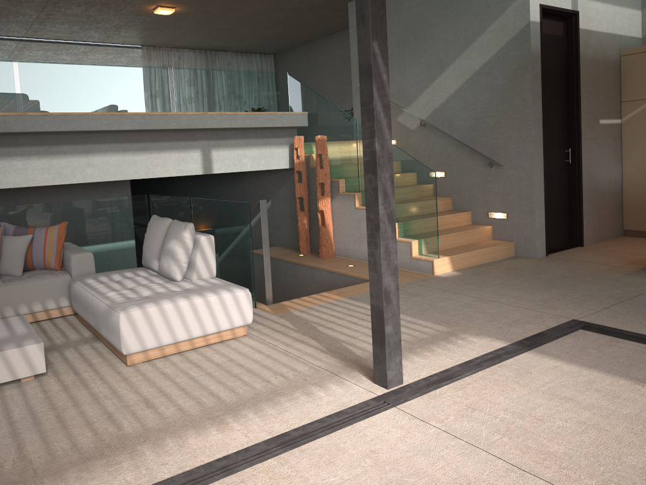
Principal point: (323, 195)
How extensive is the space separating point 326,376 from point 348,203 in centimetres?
386

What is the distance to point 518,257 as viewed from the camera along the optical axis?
22.0 ft

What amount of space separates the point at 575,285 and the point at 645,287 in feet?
1.92

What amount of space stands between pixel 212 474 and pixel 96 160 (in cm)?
478

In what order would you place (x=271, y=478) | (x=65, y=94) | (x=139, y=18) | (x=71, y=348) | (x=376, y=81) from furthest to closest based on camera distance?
(x=139, y=18) → (x=65, y=94) → (x=71, y=348) → (x=376, y=81) → (x=271, y=478)

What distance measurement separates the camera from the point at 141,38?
13099 millimetres

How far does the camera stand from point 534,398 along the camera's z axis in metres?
3.06

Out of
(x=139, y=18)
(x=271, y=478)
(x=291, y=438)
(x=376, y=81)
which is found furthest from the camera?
(x=139, y=18)

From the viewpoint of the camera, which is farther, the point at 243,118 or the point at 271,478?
the point at 243,118

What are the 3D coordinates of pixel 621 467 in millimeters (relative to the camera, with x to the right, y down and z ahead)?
(1270, 1158, 2376)

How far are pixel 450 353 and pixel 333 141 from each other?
13.8 feet

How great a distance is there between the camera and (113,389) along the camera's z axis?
344 cm

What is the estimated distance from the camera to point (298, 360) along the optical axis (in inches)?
148

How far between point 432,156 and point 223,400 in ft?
17.6

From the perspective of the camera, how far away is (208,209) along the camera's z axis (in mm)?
5783

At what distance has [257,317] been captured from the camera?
15.9ft

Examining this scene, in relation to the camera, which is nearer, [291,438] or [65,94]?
[291,438]

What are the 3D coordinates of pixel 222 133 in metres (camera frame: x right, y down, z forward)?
(-1.32, -0.82, 7.33)

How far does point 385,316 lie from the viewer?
320 centimetres

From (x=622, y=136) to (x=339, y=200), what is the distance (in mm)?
4021

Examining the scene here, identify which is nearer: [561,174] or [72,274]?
[72,274]

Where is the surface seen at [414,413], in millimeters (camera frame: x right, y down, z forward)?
(485, 1156, 2965)

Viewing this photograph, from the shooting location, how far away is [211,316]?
4.10 metres
